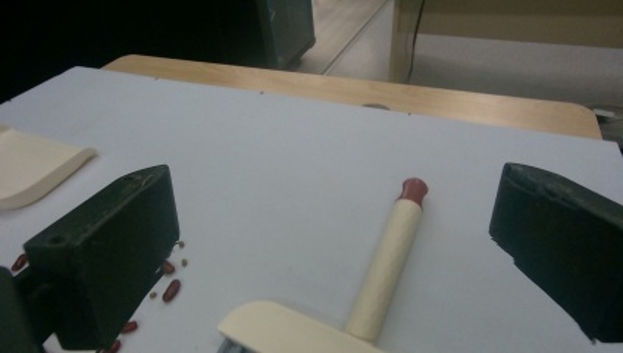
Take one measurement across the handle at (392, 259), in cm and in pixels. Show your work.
Real size ~ 2.1 cm
Edges: (375, 253), (404, 264)
Size in pixels = sqrt((404 - 375)**2 + (264 - 253)**2) = 31 px
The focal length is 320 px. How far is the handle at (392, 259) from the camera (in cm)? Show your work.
Distance from the camera = focal length * real size / size in pixels = 320 * 2.1 / 31 = 21.7 cm
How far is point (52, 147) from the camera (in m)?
0.394
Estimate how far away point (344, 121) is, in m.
0.378
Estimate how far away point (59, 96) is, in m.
0.502
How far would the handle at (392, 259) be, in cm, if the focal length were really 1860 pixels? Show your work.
Distance from the camera = focal length * real size / size in pixels = 1860 * 2.1 / 31 = 126.0 cm
